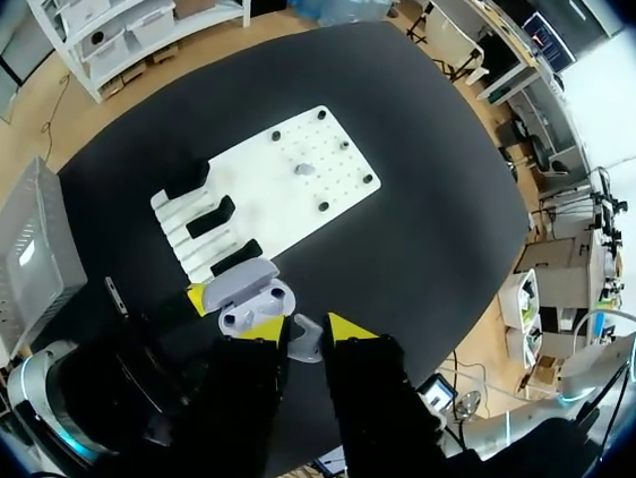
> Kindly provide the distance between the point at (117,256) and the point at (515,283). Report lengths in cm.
about 182.8 cm
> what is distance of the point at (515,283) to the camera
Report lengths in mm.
about 1146 mm
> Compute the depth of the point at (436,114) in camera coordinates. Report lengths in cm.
about 39.9 cm
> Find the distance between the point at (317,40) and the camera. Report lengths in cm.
about 35.7 cm
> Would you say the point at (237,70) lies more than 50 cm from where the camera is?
no
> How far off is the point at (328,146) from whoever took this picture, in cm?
about 33.0 cm
